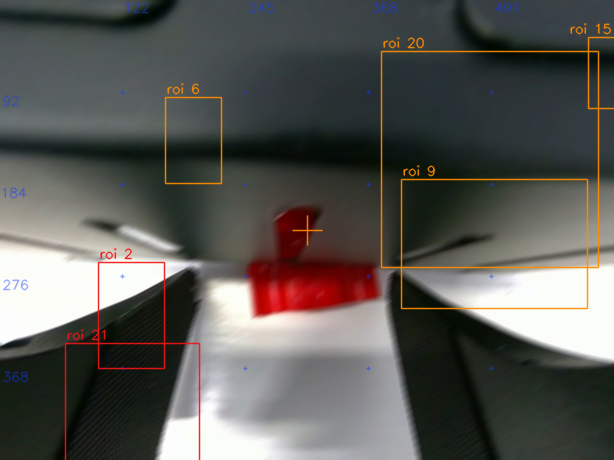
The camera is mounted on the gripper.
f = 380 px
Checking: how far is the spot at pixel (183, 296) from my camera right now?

Somewhere near 5.3 inches.

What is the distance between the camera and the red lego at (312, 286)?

Its depth is about 5.5 inches.

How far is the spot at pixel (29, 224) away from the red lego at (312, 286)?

It comes to 3.5 inches.

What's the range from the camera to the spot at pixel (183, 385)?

It's roughly 5.8 inches from the lens.

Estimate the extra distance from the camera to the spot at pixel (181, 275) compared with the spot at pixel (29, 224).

Depth difference is 2.4 inches.

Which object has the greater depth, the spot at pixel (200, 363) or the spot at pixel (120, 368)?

The spot at pixel (200, 363) is more distant.

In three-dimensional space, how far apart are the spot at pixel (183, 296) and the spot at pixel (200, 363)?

Just about 1.3 inches.

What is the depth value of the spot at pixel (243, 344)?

Estimated at 6.0 inches.

